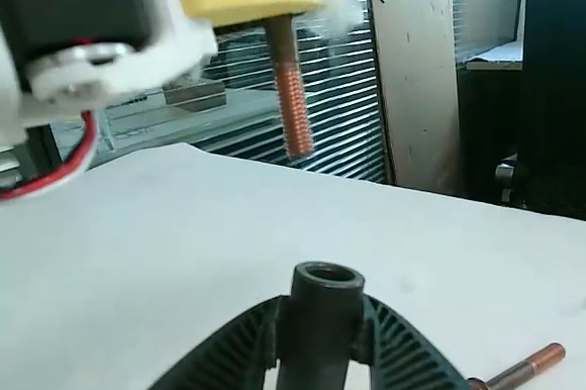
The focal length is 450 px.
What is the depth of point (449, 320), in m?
0.299
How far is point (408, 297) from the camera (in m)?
0.327
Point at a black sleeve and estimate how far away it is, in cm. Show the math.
Location: (318, 371)
Edges: (278, 325), (352, 346)
Apparent size = sqrt((352 - 278)^2 + (346 - 325)^2) = 77 px
Physical size: about 2.0 cm
Depth = focal length * physical size / apparent size = 450 * 2.0 / 77 = 11.7 cm
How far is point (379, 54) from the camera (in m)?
1.147
